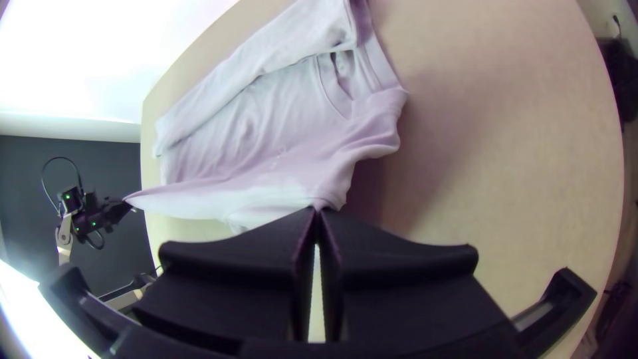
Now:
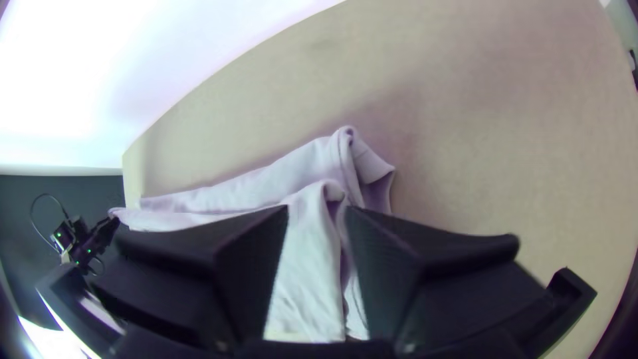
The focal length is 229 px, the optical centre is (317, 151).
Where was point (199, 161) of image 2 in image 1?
[234, 42]
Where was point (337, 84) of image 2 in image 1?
out of view
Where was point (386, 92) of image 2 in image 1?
out of view
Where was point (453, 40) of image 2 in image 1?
out of view
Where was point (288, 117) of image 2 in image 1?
out of view
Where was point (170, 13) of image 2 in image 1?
out of view
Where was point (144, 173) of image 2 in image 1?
[171, 91]
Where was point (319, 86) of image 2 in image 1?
out of view
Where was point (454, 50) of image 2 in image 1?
out of view
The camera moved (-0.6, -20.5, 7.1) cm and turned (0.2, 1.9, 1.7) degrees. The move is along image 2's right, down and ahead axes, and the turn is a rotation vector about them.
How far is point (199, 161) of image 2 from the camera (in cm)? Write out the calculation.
Same point in image 1: (234, 42)
Lens distortion: too large to triangulate
Depth ≈ 28.4 cm
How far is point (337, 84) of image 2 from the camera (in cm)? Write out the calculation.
Same point in image 1: out of view, so can't triangulate
Depth ≈ 17.7 cm
